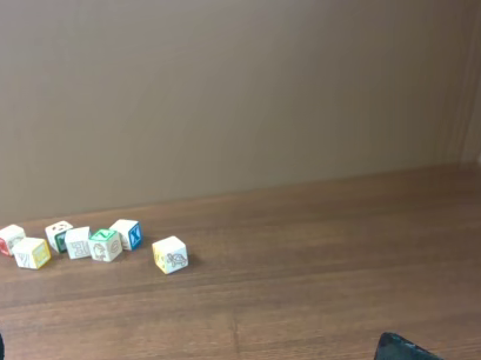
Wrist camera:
To place the outline-printed cube at <105, 245> at the horizontal centre of the image, should we move it left or right?
Right
Is the whitish wooden cube at <171, 252> over 4.9cm wide? (Y/N)
N
At a 6cm opening, is the outline-printed cube at <105, 245> too wide for the gripper fingers? (Y/N)
N
Considering the location of the whitish wooden cube at <171, 252>, what displacement along the camera's left/right, up/down and forward/back would the outline-printed cube at <105, 245> need to reach it? [cm]
Right 8.5cm / down 0.5cm / back 3.7cm
